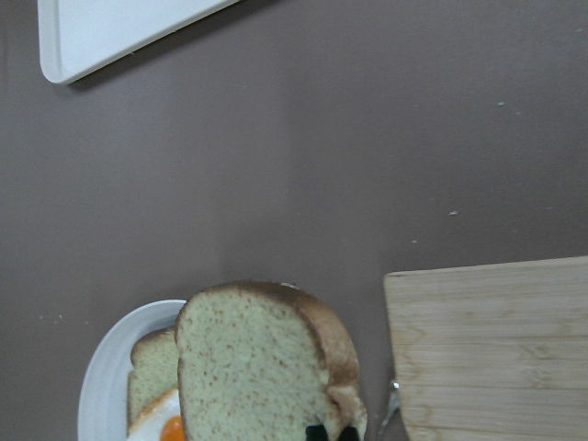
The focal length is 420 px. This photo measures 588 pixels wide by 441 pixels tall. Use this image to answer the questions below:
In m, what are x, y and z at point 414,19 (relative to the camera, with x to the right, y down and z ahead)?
(0.078, -0.130, 0.277)

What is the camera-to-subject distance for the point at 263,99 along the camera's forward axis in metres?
0.322

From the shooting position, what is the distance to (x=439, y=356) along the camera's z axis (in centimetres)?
23.7

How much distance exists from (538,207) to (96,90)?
1.252 feet

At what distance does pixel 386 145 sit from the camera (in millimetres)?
279

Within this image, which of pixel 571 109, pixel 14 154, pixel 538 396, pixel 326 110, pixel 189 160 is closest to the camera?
pixel 538 396

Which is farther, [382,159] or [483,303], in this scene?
[382,159]

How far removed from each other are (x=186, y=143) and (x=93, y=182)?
0.112 metres

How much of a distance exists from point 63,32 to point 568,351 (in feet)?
1.639

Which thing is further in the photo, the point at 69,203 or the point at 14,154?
the point at 14,154

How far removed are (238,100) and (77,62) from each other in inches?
7.77

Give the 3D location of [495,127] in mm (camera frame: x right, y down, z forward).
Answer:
(119, -54, 252)

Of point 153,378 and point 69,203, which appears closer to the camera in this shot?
point 153,378

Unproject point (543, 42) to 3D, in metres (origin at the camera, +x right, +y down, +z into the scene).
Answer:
(0.143, -0.102, 0.243)

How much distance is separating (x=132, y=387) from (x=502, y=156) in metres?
0.304

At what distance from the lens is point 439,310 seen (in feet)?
0.786

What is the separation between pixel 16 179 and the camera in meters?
0.446

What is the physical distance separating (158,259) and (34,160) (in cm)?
19.8

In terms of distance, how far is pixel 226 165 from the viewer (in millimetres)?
332

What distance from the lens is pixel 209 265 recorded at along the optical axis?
13.05 inches

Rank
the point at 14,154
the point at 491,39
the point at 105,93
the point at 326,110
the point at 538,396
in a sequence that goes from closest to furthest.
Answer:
1. the point at 538,396
2. the point at 491,39
3. the point at 326,110
4. the point at 105,93
5. the point at 14,154

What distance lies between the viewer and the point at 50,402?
0.398 meters

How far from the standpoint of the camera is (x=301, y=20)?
31.3 cm
